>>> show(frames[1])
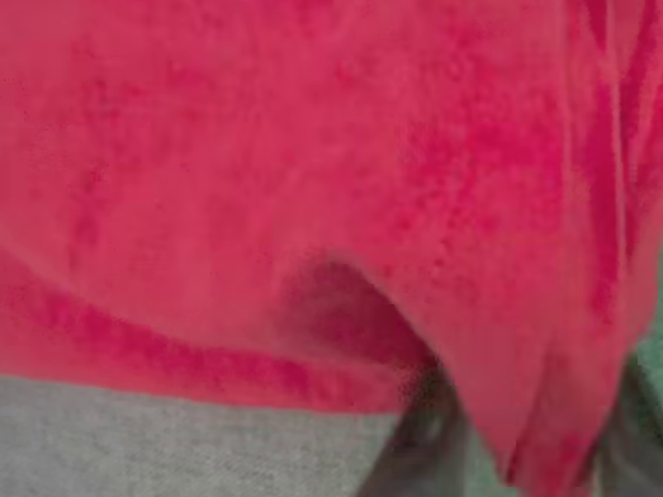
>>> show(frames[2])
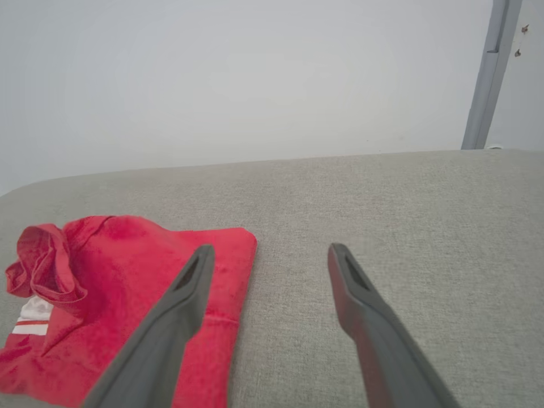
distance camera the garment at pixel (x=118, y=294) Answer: 21.6 cm
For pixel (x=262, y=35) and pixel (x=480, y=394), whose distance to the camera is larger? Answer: pixel (x=262, y=35)
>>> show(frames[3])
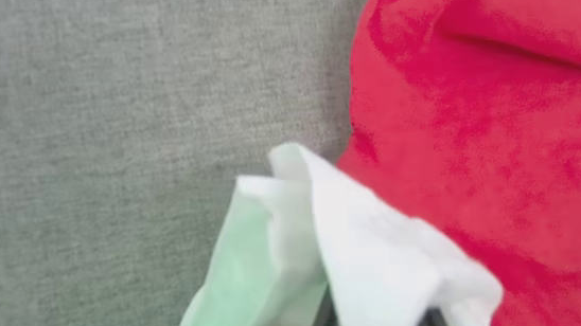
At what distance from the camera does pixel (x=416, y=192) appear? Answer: 12.6 cm
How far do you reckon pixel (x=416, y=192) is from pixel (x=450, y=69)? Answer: 3.7 cm
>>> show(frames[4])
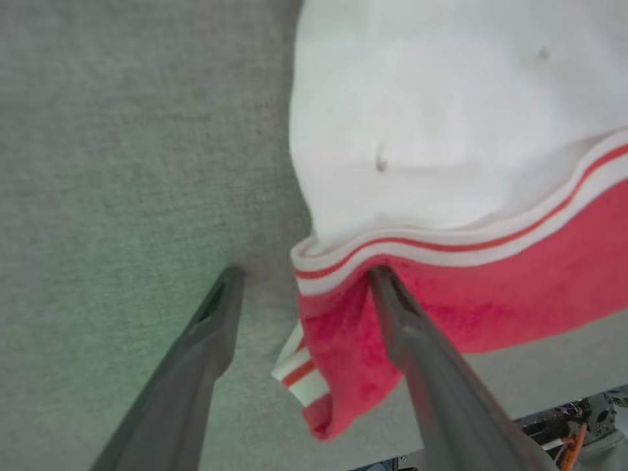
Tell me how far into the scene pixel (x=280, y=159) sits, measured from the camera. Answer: 7.9 cm
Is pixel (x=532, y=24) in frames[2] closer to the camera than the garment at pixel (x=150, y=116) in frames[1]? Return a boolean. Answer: false
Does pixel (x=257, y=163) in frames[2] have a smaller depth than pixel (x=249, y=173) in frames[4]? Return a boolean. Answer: false
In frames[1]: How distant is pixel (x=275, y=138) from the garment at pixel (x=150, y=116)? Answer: 2.1 cm
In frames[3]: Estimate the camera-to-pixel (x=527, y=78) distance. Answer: 13.8 cm
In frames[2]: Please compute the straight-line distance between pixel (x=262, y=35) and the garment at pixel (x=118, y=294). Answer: 49.4 cm
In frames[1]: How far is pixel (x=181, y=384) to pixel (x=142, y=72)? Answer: 5.1 cm
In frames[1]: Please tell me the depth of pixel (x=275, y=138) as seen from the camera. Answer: 9.7 cm
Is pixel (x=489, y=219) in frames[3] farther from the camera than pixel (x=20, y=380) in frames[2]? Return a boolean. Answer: false
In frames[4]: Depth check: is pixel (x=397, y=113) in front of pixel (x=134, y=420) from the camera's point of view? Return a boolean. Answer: false
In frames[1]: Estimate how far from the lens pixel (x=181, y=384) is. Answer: 11.8 cm
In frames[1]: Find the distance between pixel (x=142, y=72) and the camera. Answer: 10.6 cm
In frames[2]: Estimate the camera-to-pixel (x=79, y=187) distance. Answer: 50.3 cm
